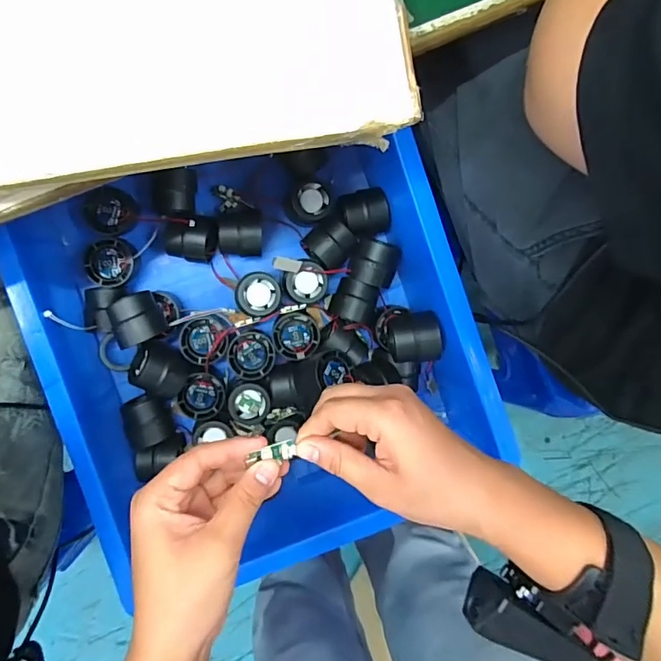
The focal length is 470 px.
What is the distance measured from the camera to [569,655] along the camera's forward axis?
31.4 centimetres

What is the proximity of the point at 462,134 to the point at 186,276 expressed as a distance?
0.34 m

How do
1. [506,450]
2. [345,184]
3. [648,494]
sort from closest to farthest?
[506,450] < [345,184] < [648,494]

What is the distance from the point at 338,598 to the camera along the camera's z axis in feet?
2.28

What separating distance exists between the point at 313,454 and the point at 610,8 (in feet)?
0.97

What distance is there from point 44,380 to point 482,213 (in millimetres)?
444

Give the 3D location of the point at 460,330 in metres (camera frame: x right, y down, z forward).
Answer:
(0.130, -0.004, 0.497)

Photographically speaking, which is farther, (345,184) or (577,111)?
(345,184)

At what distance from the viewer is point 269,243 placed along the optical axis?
56.4 cm

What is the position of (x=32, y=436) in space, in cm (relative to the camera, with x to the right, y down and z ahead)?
(-30.7, 10.6, 47.0)

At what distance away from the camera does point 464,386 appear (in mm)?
536

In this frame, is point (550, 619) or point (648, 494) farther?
point (648, 494)

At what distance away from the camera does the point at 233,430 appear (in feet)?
1.78

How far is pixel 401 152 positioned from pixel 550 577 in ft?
1.17

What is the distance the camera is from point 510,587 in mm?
311

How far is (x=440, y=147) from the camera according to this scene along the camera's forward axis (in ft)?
1.53

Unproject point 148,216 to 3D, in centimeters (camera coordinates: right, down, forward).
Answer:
(-21.4, -13.5, 51.8)

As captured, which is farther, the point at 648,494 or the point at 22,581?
the point at 648,494

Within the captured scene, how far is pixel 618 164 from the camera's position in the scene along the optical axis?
27.0 centimetres

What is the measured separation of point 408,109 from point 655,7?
4.79 inches

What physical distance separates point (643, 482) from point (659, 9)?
1.31 m

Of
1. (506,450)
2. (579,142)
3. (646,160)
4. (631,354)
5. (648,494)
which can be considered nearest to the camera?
(646,160)

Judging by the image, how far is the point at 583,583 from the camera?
0.909 feet
